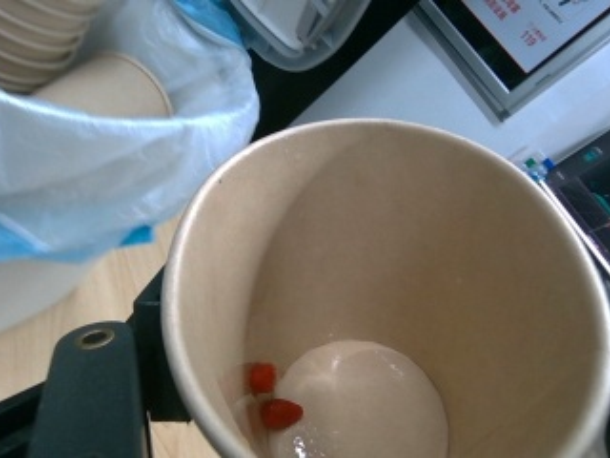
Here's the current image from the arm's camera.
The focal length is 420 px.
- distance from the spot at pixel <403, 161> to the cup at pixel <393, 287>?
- 48mm
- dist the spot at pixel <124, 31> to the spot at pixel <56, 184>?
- 173mm
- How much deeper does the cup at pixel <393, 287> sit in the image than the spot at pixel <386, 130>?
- 37mm
